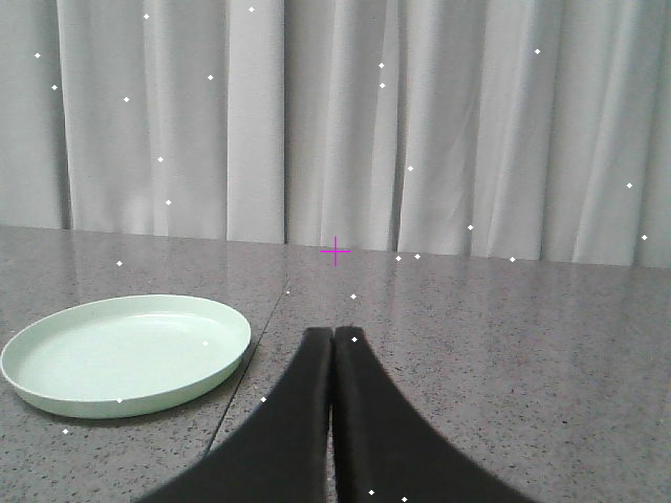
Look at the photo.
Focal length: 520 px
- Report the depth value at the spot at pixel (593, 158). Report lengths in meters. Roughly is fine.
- 0.74 meters.
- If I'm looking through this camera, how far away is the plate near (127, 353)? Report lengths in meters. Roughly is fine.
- 0.43 meters.
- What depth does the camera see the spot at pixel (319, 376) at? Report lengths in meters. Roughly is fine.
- 0.09 meters.
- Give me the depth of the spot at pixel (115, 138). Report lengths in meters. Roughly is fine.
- 0.78 meters.
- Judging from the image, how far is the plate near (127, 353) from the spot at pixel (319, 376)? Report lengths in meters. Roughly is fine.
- 0.39 meters.
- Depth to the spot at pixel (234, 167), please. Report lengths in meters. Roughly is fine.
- 0.76 meters.
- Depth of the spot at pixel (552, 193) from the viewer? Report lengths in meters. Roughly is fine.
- 0.77 meters.
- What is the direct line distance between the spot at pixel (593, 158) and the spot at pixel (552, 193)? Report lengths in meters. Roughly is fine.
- 0.07 meters.
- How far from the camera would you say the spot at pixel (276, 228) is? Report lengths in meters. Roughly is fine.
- 0.79 meters.
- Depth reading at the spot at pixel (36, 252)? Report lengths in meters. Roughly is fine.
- 0.69 meters.
